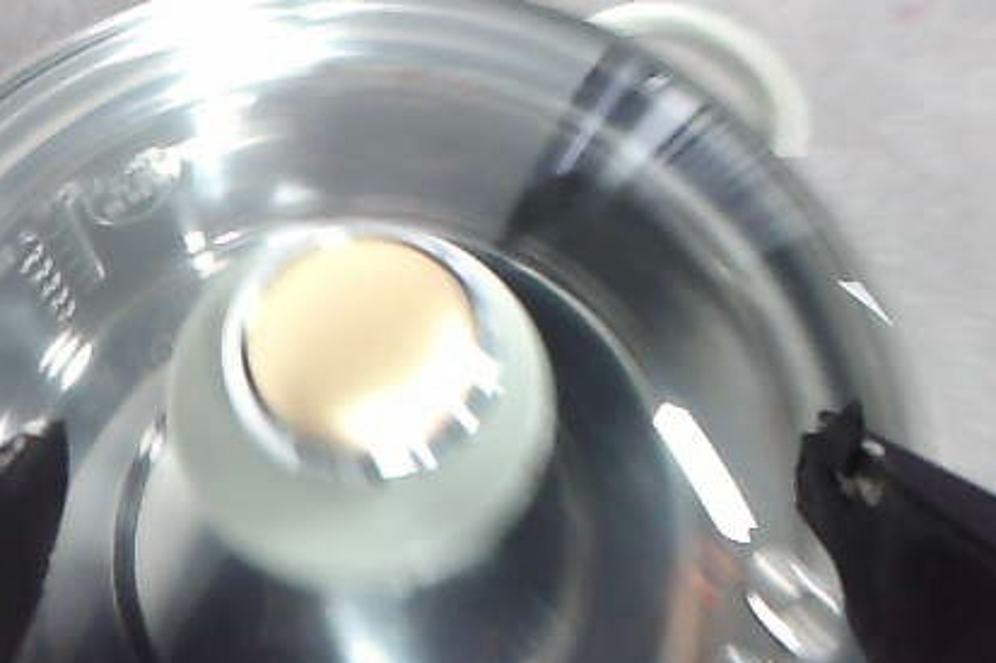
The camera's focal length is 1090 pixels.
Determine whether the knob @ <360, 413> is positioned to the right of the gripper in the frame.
no
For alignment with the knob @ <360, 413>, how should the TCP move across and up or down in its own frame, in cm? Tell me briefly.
Go 1.3 cm left and 2.1 cm down.
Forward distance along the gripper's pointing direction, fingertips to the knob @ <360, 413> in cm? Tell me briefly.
Close to 4.7 cm.
